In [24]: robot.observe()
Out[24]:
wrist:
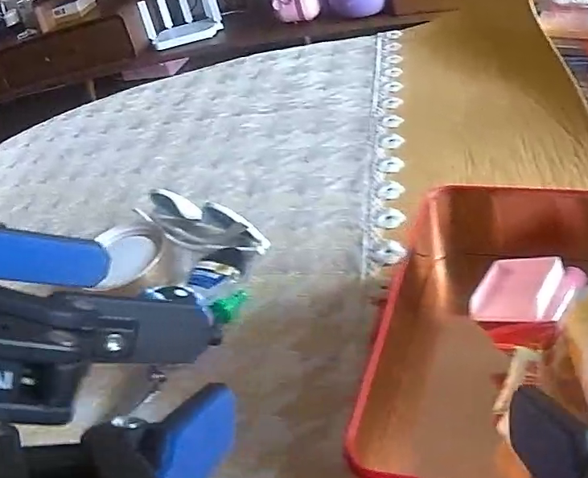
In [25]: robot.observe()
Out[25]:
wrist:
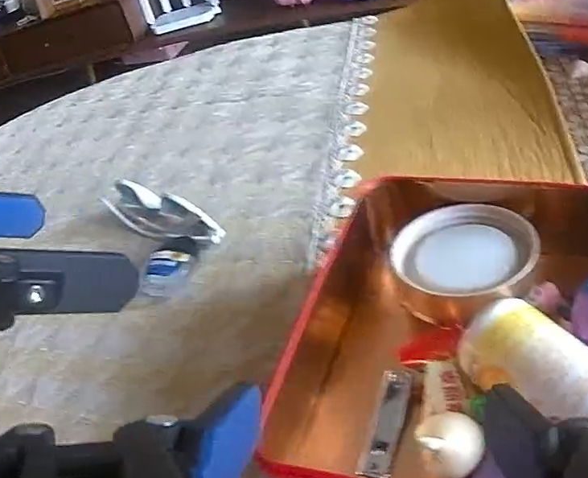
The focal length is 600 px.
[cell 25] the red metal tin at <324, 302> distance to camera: 29.1 centimeters
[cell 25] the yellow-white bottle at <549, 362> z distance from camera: 23.1 centimeters
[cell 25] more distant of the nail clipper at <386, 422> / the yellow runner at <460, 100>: the yellow runner
